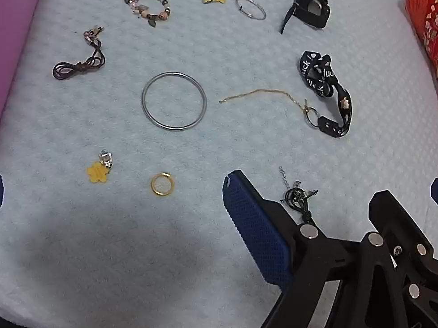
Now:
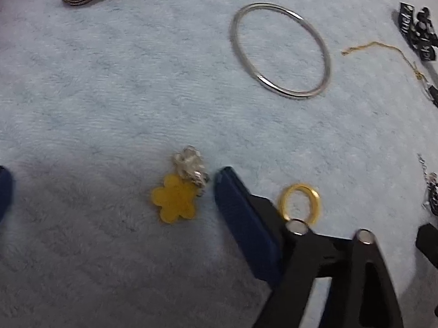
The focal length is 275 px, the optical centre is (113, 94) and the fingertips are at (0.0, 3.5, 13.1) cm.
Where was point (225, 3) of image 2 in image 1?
[144, 74]
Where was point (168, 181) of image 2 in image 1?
[95, 164]
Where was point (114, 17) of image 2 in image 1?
[80, 86]
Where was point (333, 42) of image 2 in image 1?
[214, 95]
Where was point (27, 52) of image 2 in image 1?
[37, 104]
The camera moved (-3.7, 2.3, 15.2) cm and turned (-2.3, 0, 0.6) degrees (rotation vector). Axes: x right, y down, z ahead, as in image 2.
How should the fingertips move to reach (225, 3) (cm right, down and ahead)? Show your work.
In image 1: (144, 74)
Lens distortion: too large to triangulate
Estimated depth ≈ 16.0 cm
Right of the camera ≈ 7.2 cm
Down from the camera ≈ -5.9 cm
From the fingertips = (right, down, depth) - fingertips = (7.2, -5.9, 16.0) - (0.0, 3.5, 13.1) = (7.2, -9.4, 2.9) cm
Between the fingers? no
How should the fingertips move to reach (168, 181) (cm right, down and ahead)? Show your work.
In image 1: (95, 164)
Lens distortion: small
With the camera's turn undone = (95, 164) rotated by (2.3, 0, -0.6) degrees = (96, 153)
Parallax in x = 96 - 168 = -72 px
Pixels from centre = 96 - 113 = -17 px
Depth = (focal length * move right - pixels from centre * move ahead) / parallax = (275 * (-3.7) - (-17) * 15.2) / (-72) = (-1017.5 - (-258.4)) / (-72) = -759.1 / (-72) = 10.5 cm
Right of the camera ≈ 2.2 cm
Down from the camera ≈ 3.5 cm
From the fingertips = (right, down, depth) - fingertips = (2.2, 3.5, 10.5) - (0.0, 3.5, 13.1) = (2.2, 0.0, -2.6) cm
Between the fingers? maybe
